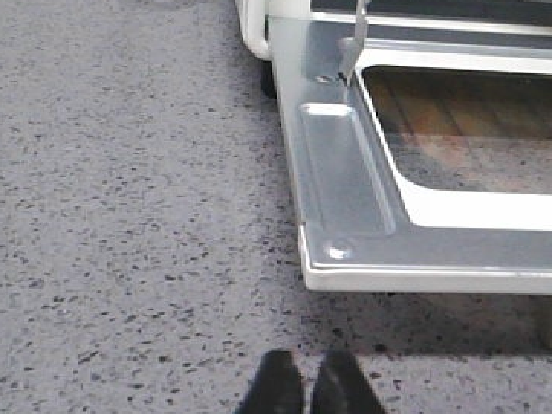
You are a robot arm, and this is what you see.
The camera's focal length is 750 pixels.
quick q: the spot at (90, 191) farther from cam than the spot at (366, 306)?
Yes.
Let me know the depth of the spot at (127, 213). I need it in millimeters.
257
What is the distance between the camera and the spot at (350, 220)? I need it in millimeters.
191
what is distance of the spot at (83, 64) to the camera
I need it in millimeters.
361
